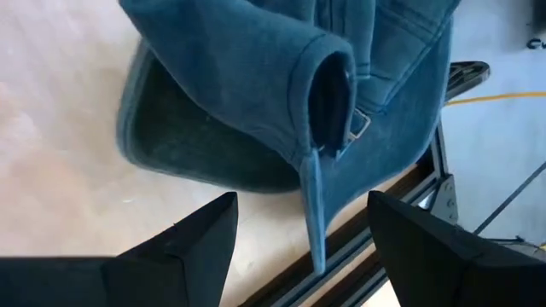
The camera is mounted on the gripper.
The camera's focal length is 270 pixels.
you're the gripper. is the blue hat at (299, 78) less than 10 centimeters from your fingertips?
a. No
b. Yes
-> b.
